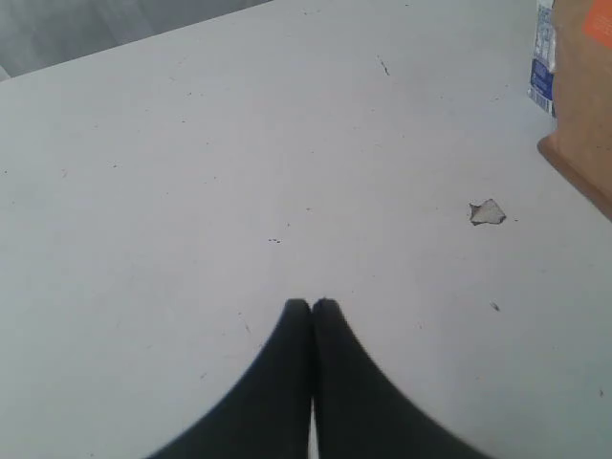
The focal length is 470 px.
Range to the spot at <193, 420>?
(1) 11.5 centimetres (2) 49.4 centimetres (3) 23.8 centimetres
3

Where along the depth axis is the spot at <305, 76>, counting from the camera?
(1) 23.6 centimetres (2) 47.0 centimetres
2

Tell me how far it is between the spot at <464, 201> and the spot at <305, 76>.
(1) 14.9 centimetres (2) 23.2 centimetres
2

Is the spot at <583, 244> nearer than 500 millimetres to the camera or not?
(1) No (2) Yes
2

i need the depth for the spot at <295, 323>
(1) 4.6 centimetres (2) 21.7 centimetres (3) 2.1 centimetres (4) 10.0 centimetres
4

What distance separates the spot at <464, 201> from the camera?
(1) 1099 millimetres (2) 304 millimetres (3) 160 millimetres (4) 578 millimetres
2

